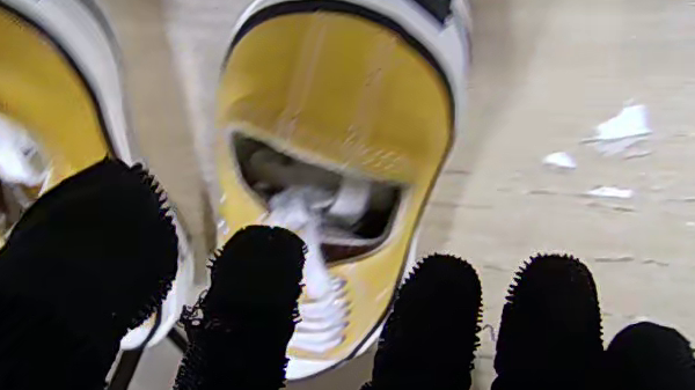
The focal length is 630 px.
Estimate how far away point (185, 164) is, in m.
0.283
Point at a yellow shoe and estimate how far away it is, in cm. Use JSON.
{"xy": [349, 56], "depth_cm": 14.1}
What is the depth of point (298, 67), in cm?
14.2
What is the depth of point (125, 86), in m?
0.246
